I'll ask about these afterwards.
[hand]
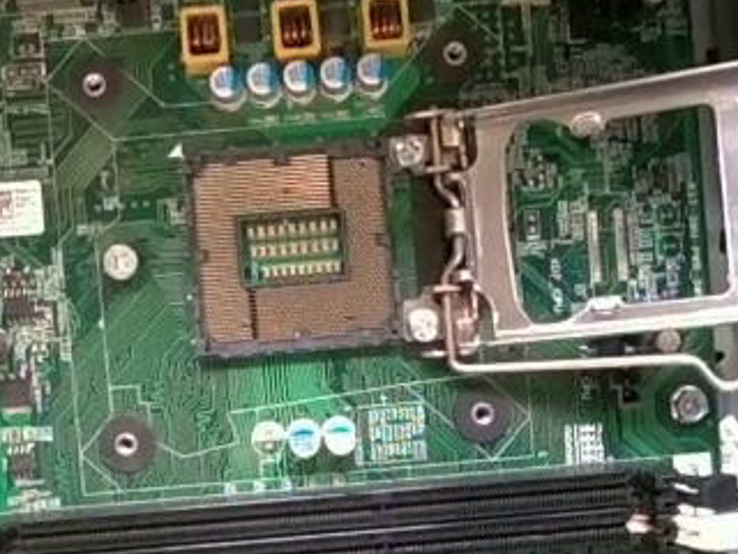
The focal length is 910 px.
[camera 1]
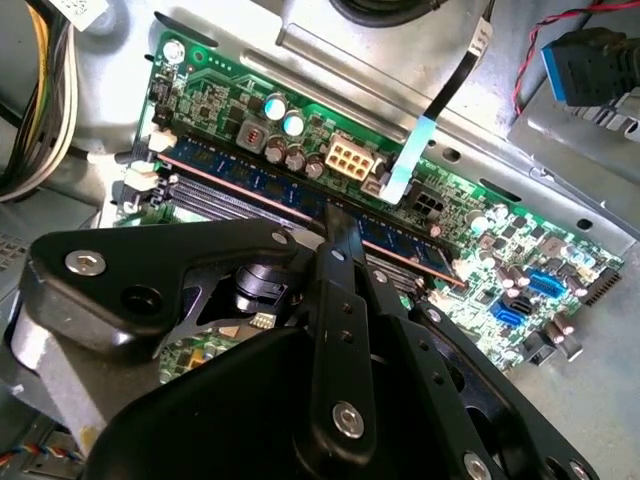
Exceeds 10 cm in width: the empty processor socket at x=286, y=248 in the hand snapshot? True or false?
false
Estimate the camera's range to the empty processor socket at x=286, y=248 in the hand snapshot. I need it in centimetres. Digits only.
18.8
